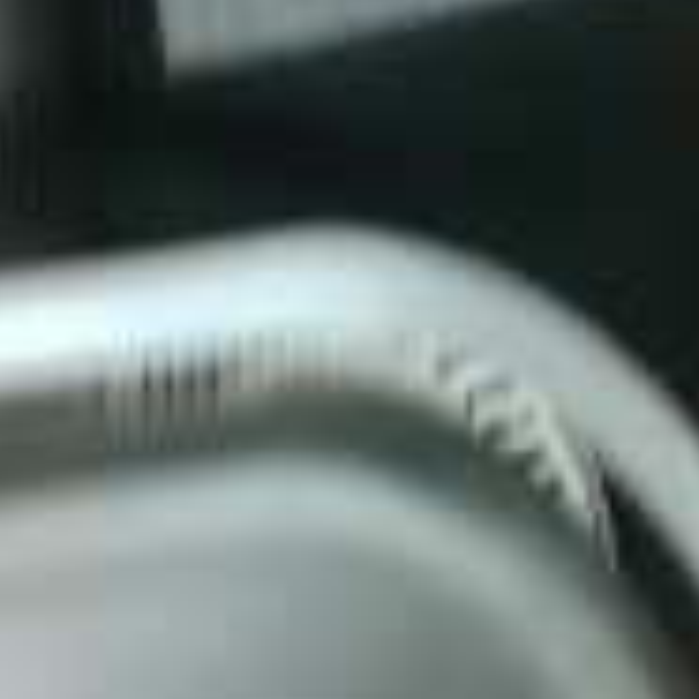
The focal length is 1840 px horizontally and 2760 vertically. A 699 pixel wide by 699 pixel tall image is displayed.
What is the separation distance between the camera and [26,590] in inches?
7.22

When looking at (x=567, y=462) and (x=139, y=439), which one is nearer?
(x=139, y=439)

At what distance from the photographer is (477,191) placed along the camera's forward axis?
0.492 metres

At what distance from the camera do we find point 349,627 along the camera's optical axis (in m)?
0.181

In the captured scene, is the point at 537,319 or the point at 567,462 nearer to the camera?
the point at 537,319

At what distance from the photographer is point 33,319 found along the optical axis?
203 millimetres

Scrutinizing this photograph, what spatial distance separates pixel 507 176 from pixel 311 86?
55mm

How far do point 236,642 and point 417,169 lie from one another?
317mm

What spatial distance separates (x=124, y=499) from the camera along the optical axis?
0.185 m

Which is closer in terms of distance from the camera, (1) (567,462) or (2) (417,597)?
(2) (417,597)

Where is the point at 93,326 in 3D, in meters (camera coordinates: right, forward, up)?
(-0.028, 0.202, 0.002)

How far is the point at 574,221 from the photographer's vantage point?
0.491 metres

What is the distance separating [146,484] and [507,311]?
42mm

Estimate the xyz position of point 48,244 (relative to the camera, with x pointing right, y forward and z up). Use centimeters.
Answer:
(-6.9, 42.5, 1.6)

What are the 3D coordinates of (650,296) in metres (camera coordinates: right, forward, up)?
(0.080, 0.491, 0.009)

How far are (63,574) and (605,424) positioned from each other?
0.194ft

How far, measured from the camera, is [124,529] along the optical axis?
184mm

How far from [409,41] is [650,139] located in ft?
0.218

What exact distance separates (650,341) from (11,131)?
0.185m

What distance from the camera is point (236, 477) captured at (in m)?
0.185

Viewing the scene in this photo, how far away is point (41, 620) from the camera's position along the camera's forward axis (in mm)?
183
